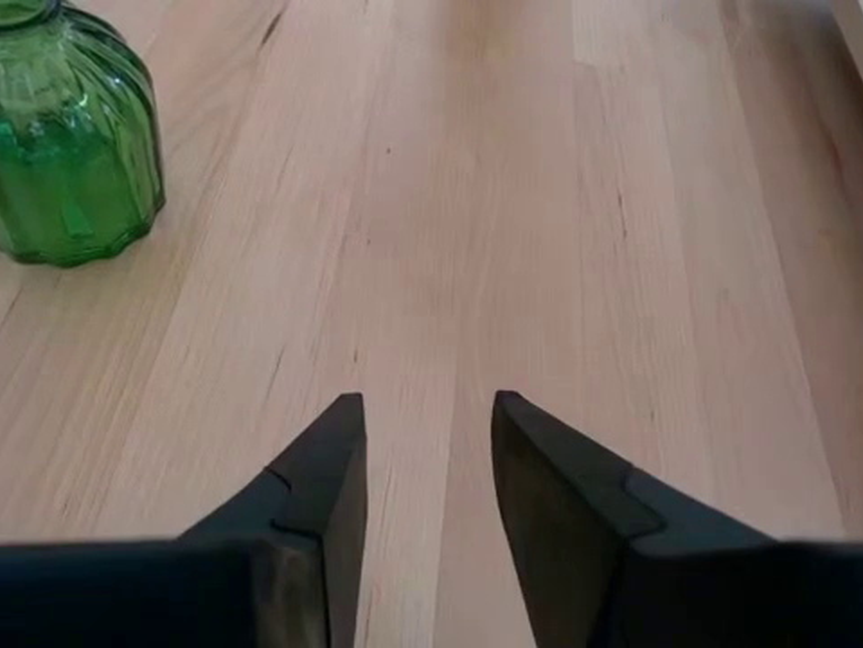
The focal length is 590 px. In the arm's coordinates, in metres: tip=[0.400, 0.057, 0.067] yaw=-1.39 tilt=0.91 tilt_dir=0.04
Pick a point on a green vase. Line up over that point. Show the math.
Green vase: pixel (38, 144)
Going straight down, the gripper lands at: (362, 514)
Offset right in the picture ~ -0.095 m
Offset up in the picture ~ 0.078 m
Picture right, in the arm's axes = (cos(yaw), sin(yaw)) = (cos(-1.39), sin(-1.39)) = (0.180, -0.984)
Picture up, in the arm's axes = (-sin(yaw), cos(yaw)) = (0.984, 0.180)
Move = offset right * picture right + offset up * picture up = -0.095 * (0.180, -0.984) + 0.078 * (0.984, 0.180) = (0.060, 0.108) m
New position = tip + move = (0.400, 0.057) + (0.060, 0.108) = (0.460, 0.165) m
Length of the move = sqrt(0.060**2 + 0.108**2) = 0.124 m
Lined up already (within 0.02 m)? 0.124 >= 0.02, so no
